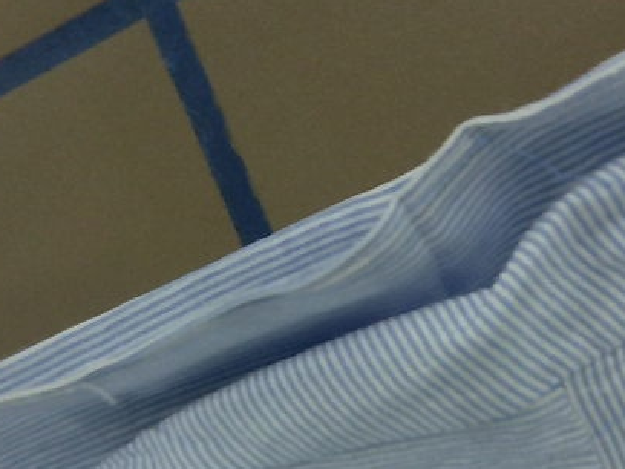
(1) Next: the surface at 601,28 or the surface at 141,273, which is closer to the camera?
Solution: The surface at 601,28.
(2) Is the surface at 538,273 nearer than 8.3 centimeters to the camera or not? Write 1 for yes and 0 for no.
Solution: 0
(3) From the viewpoint of this shot, is the surface at 337,276 under 9 centimeters away? Write 1 for yes and 0 for no.
Solution: 0
(4) What is the distance between the camera and the surface at 333,157?
Solution: 19.0 centimeters.
(5) Depth of the surface at 72,129 minus depth of the surface at 284,396?
Solution: 3.2 centimeters.
